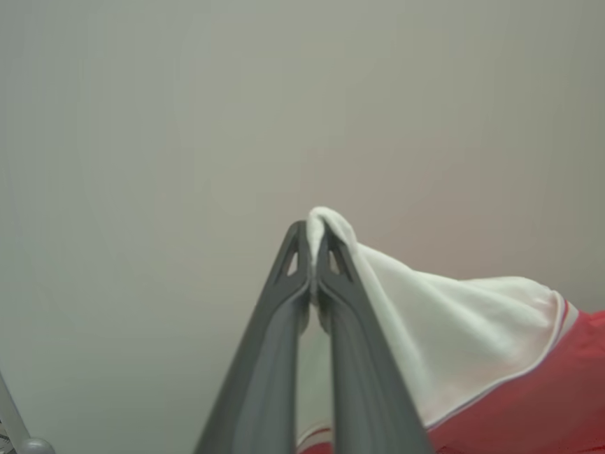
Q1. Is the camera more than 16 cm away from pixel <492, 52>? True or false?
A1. true

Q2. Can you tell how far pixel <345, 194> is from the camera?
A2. 36.0 cm

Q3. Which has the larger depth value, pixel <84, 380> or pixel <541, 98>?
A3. pixel <84, 380>

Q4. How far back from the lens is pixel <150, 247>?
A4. 35.9 cm

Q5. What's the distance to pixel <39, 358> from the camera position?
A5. 39.6 cm

